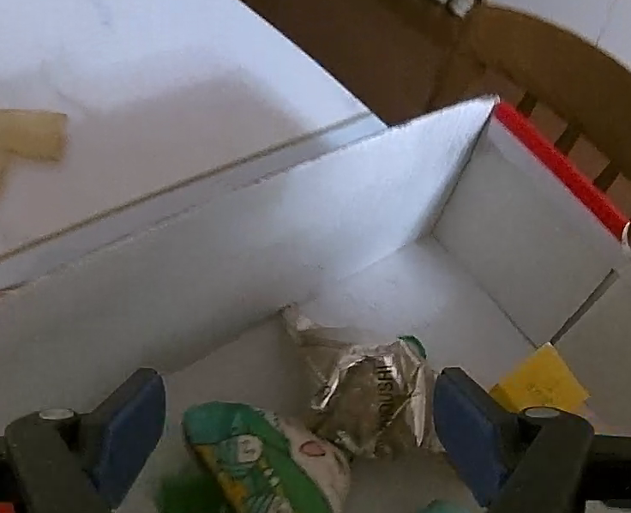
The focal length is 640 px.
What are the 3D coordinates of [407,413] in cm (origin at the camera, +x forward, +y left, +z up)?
(25.9, -3.8, -6.5)

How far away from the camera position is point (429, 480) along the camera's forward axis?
0.297m

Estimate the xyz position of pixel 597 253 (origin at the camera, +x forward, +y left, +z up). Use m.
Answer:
(0.298, -0.140, 0.001)

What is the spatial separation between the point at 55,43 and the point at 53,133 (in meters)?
0.114

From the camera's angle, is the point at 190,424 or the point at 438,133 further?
the point at 438,133

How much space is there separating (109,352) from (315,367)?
0.098 meters

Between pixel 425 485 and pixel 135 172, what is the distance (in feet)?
0.798

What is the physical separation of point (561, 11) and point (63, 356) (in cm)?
195.1

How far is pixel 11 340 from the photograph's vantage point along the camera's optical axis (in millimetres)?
201

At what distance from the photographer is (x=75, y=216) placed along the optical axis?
35.0cm

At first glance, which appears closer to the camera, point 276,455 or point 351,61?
point 276,455

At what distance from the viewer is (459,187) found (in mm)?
362

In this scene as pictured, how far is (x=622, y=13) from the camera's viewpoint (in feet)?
5.365

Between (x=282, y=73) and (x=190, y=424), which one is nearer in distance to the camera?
(x=190, y=424)

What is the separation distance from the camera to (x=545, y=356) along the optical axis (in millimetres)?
259

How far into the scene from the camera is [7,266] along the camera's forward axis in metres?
0.319

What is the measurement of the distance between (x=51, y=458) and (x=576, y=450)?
7.8 centimetres

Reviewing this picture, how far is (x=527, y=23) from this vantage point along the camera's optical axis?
57.3 cm

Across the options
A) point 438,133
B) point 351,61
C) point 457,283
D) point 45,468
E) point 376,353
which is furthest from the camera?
point 351,61

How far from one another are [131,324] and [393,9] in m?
2.061

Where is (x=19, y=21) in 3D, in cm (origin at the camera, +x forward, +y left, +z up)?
(44.3, 23.2, 18.3)

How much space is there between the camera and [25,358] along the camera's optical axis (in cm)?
21.3

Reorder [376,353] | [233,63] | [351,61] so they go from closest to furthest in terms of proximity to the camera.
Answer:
[376,353], [233,63], [351,61]
